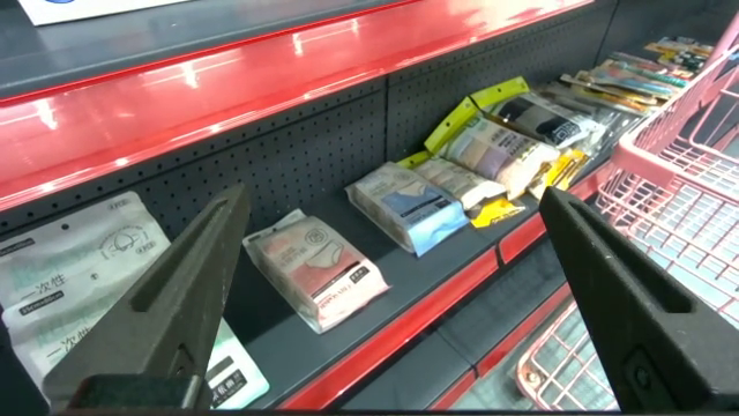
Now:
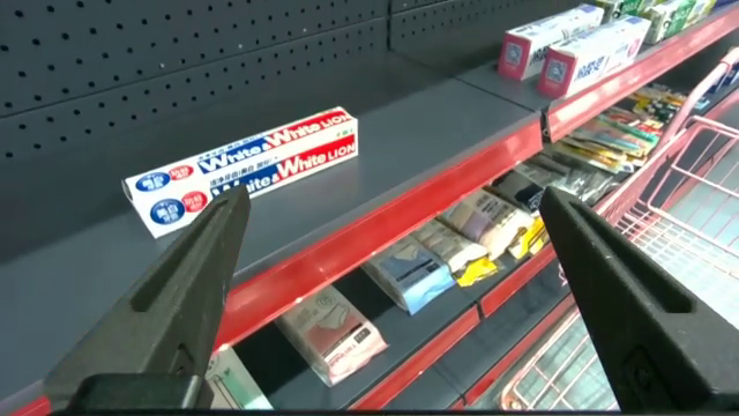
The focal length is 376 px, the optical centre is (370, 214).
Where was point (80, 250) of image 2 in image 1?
out of view
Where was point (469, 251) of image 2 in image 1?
[485, 187]
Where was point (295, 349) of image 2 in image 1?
[277, 292]
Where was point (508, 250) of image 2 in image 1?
[529, 190]
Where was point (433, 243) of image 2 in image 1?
[443, 180]
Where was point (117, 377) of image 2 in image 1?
on the gripper
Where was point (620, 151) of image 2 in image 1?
[649, 96]
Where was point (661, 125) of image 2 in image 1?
[690, 74]
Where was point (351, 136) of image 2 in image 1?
out of view
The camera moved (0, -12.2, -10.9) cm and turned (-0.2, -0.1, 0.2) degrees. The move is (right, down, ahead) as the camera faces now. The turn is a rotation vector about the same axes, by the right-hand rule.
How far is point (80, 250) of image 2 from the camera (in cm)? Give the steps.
Match in image 1: out of view, so can't triangulate
Depth by eye ~ 30.0 cm
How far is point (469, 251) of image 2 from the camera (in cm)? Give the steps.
Match in image 1: (485, 187)
Lens distortion: small
With the camera's turn undone = (485, 187) rotated by (0.2, 0.1, -0.2) degrees = (486, 185)
Parallax in y = 185 - 251 = -66 px
Pixels from centre = 185 - 214 = -29 px
Depth = (focal length * move down - pixels from centre * move ahead) / parallax = (376 * (-12.2) - (-29) * (-10.9)) / (-66) = (-4587.2 - 316.1) / (-66) = -4903.3 / (-66) = 74.3 cm
